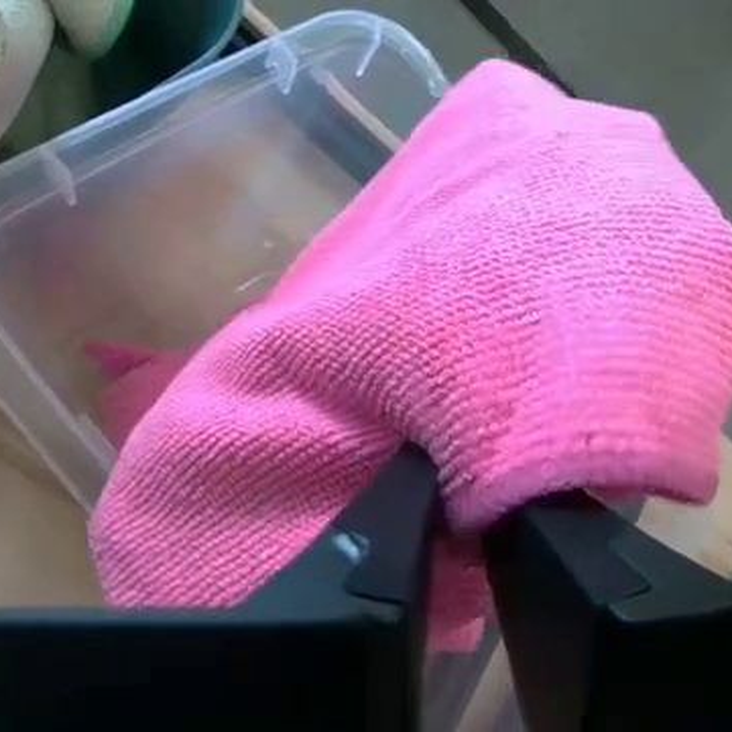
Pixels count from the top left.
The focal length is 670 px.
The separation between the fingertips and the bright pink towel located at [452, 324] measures 2.6 cm.
